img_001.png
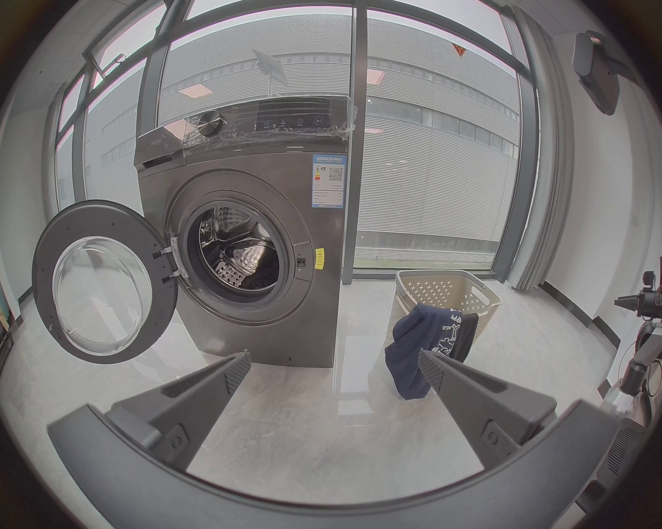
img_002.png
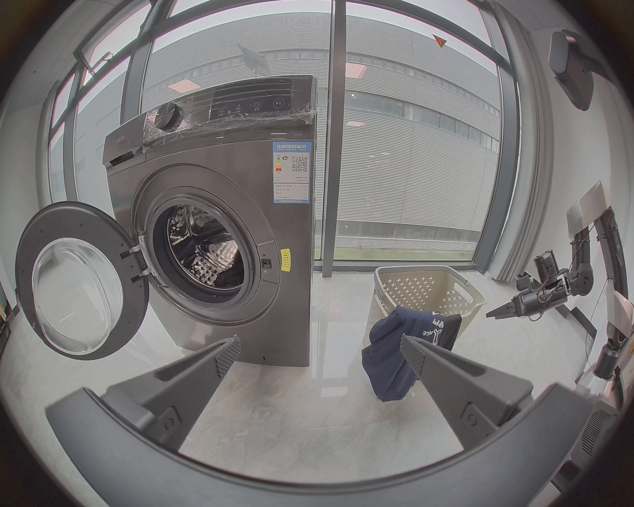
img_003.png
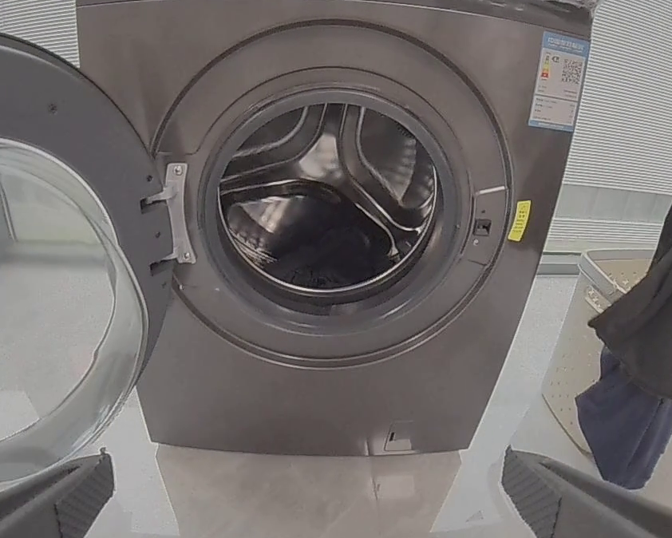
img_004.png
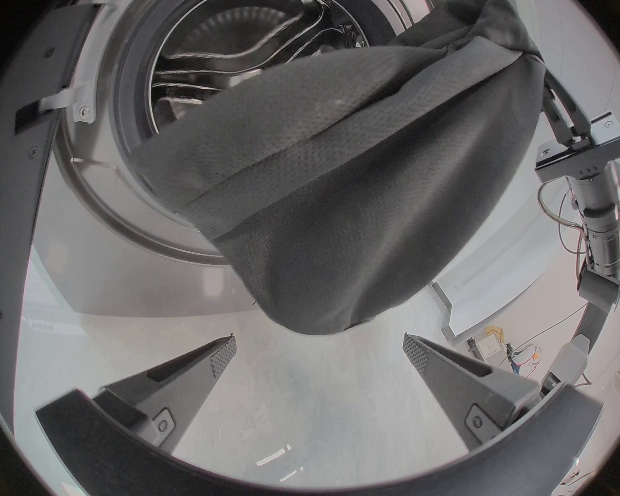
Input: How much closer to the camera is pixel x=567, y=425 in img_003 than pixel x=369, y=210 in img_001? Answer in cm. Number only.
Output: 35.5
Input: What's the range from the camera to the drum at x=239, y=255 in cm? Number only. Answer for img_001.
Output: 76.0
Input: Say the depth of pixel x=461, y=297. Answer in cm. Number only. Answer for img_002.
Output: 53.9
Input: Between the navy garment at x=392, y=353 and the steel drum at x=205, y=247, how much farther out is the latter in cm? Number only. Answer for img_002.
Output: 29.4
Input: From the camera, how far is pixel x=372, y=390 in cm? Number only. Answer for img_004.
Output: 52.8
